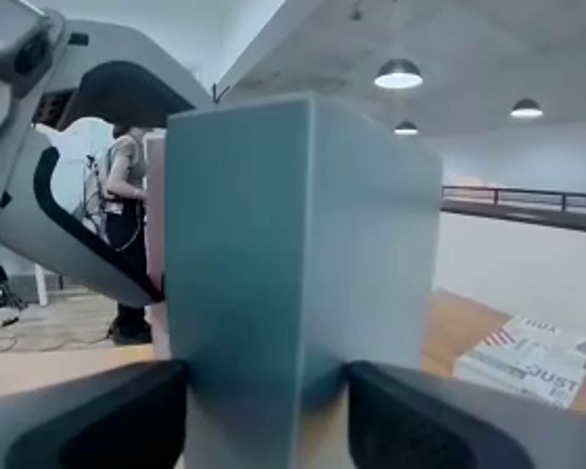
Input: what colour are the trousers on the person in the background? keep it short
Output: black or very dark
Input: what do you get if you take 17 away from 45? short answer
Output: it's 28
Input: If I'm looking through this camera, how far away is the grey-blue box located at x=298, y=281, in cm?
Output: ~7.9 cm
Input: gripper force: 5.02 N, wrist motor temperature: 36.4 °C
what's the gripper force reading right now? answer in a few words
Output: 5.02 N
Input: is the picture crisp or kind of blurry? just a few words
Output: soft and a bit blurry
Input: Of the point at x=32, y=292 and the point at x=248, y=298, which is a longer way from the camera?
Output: The point at x=32, y=292
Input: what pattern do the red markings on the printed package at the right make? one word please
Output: stripes
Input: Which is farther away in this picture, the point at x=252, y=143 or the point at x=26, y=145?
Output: The point at x=26, y=145
